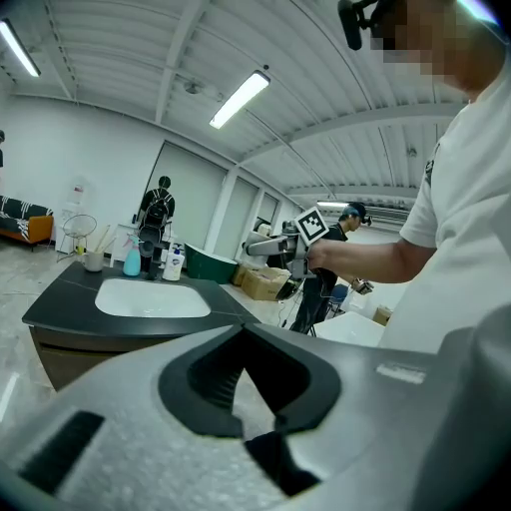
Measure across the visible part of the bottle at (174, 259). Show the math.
Actual size ~ 17.1 cm
Opposite edges: (170, 279), (177, 248)
Apparent size = sqrt((177 - 170)**2 + (279 - 248)**2) = 32 px
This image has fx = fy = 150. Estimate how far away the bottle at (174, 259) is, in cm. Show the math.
Distance from the camera = focal length * actual size / apparent size = 150 * 17.1 / 32 = 80.2 cm
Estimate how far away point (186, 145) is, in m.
2.763
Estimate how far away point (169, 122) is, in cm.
224.3
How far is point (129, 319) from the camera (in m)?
0.378
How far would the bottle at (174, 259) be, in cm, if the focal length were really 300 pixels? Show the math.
Distance from the camera = focal length * actual size / apparent size = 300 * 17.1 / 32 = 160.3 cm
